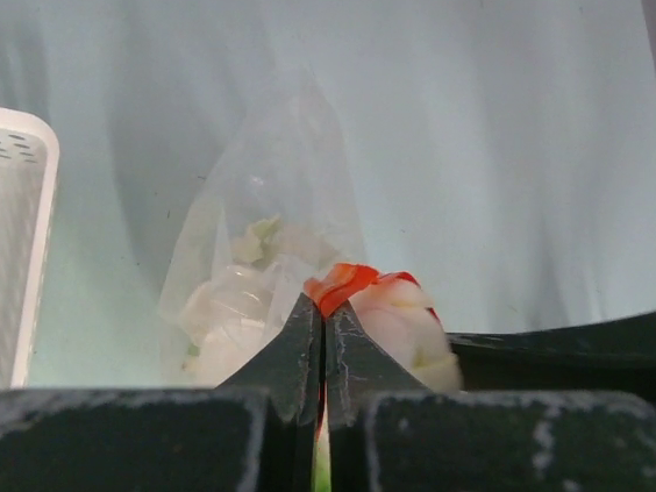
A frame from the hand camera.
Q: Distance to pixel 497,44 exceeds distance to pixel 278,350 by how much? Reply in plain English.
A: That's about 40.3 cm.
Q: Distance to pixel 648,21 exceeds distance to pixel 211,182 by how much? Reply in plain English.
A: That's about 21.7 cm.
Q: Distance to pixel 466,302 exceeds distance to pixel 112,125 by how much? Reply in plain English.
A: That's about 10.6 cm.
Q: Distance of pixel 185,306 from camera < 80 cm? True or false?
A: True
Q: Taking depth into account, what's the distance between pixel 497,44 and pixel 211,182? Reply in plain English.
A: About 32.5 cm, straight-line.
